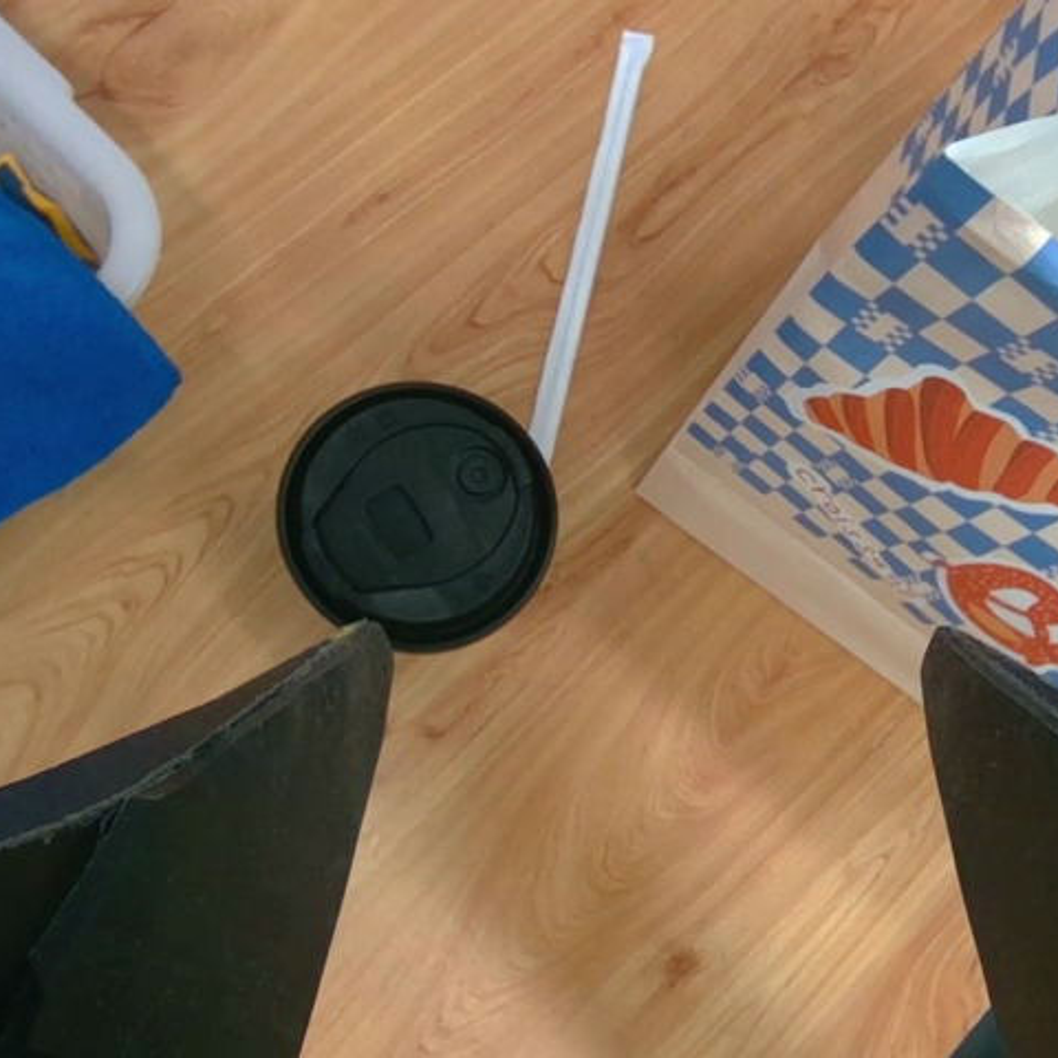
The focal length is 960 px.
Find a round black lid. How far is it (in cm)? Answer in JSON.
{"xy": [415, 505], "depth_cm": 29.6}
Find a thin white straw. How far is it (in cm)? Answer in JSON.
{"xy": [638, 45], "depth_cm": 44.6}
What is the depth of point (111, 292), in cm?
28.7
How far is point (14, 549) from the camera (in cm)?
36.9
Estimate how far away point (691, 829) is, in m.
0.403
